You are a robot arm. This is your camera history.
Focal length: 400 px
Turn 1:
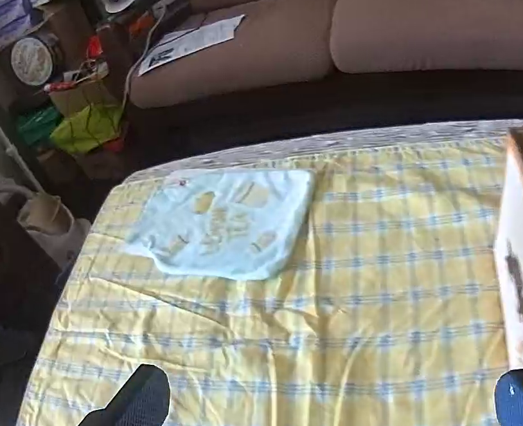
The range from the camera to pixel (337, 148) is 558 mm.
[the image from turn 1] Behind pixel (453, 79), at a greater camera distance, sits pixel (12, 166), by 359 mm.
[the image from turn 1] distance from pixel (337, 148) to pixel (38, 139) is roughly 1455 mm
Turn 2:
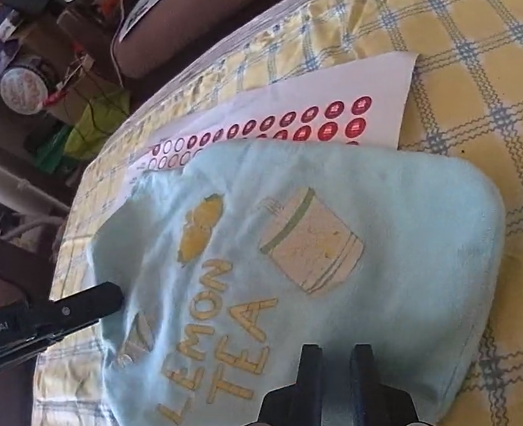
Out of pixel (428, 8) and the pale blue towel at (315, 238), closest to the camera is the pale blue towel at (315, 238).
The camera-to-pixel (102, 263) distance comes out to 244 mm.
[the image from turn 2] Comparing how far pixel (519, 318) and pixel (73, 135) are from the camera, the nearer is pixel (519, 318).
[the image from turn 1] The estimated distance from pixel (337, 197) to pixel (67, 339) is 396 mm.
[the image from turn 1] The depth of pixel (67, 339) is 460 mm.
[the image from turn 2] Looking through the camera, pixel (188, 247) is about 209 mm away.
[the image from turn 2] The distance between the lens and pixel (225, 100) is 280 mm.
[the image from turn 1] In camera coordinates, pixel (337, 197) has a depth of 476 mm.
